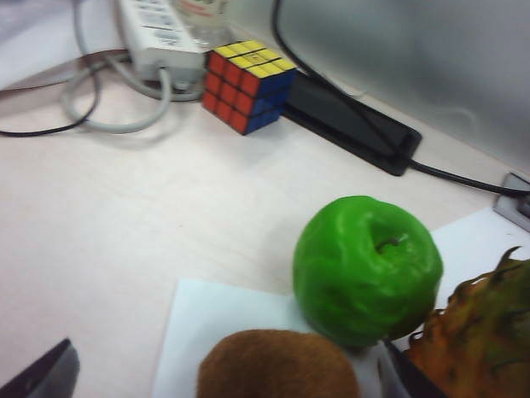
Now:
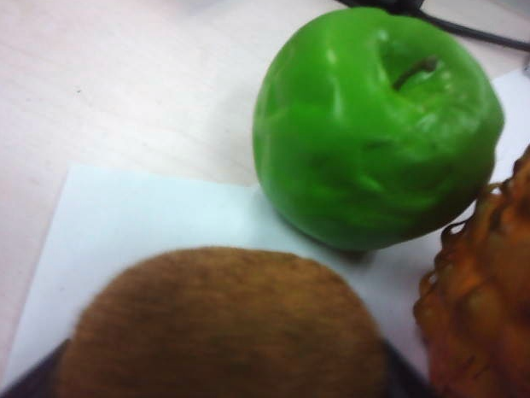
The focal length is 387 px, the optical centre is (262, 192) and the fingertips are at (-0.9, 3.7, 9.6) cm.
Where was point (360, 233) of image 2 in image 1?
[356, 336]
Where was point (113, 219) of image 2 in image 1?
[205, 316]
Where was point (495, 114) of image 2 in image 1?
[434, 269]
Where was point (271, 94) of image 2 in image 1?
[307, 247]
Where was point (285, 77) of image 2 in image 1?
[315, 239]
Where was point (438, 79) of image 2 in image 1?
[404, 245]
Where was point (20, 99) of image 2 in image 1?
[146, 231]
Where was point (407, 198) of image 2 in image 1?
[382, 317]
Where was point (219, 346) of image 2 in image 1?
[279, 391]
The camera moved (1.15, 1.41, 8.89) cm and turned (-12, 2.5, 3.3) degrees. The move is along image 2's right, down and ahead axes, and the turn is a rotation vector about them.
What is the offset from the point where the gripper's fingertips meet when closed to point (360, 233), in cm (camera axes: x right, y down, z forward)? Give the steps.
In image 1: (356, 336)
Lens distortion: small
Corrected for the turn = (356, 336) rotated by (12, -2.5, -3.3) degrees = (339, 244)
Shift in x = 339 - 360 = -21 px
Pixels from centre = 339 - 262 = 77 px
Depth = (focal length * move right - pixels from centre * move ahead) / shift = (387 * 1.15 - 77 * 8.89) / (-21) = (445.05 - 684.53) / (-21) = -239.48 / (-21) = 11.4 cm
Right of the camera = (x - centre x) * depth / focal length = (360 - 262) * 11.4 / 387 = 2.9 cm
Down from the camera = (y - centre y) * depth / focal length = (233 - 192) * 11.4 / 387 = 1.2 cm
Offset = (right, down, depth) - fingertips = (2.9, 1.2, 11.4) - (-0.9, 3.7, 9.6) = (3.8, -2.5, 1.8) cm
Between the fingers? no
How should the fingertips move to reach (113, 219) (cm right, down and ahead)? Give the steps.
In image 1: (205, 316)
Lens distortion: small
Corrected for the turn = (205, 316) rotated by (12, -2.5, -3.3) degrees = (195, 235)
Shift in x = 195 - 113 = 82 px
Pixels from centre = 195 - 262 = -67 px
Depth = (focal length * move right - pixels from centre * move ahead) / shift = (387 * 1.15 - (-67) * 8.89) / 82 = (445.05 - (-595.63)) / 82 = 1040.68 / 82 = 12.7 cm
Right of the camera = (x - centre x) * depth / focal length = (113 - 262) * 12.7 / 387 = -4.9 cm
Down from the camera = (y - centre y) * depth / focal length = (219 - 192) * 12.7 / 387 = 0.9 cm
Offset = (right, down, depth) - fingertips = (-4.9, 0.9, 12.7) - (-0.9, 3.7, 9.6) = (-4.0, -2.8, 3.1) cm
Between the fingers? no
